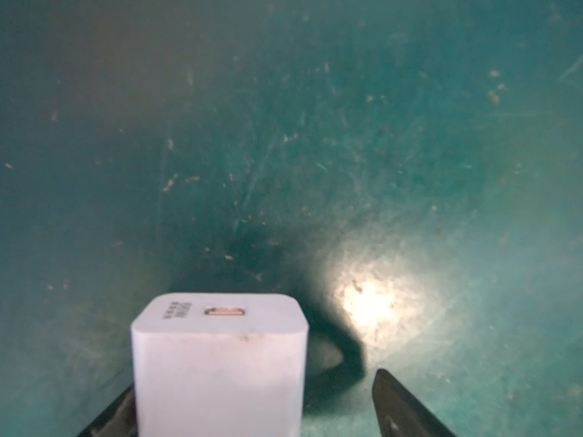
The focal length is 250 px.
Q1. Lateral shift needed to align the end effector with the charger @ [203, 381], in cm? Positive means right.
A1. -1.6

